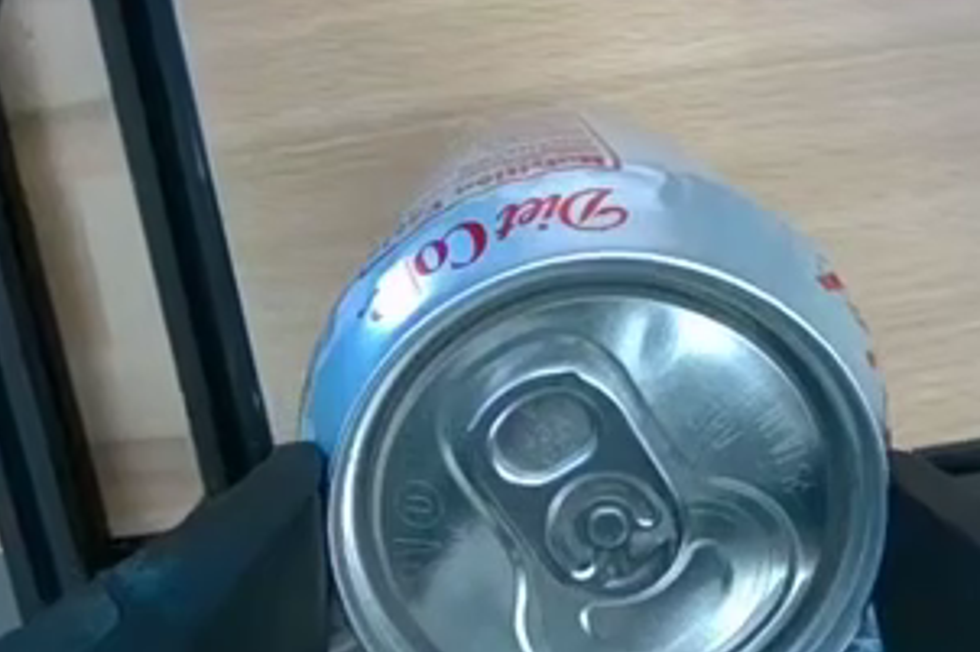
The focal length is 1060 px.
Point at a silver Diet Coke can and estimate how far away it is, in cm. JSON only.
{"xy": [595, 410], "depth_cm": 9.7}
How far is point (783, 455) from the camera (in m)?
0.099
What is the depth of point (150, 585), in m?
0.073
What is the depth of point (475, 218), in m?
0.102
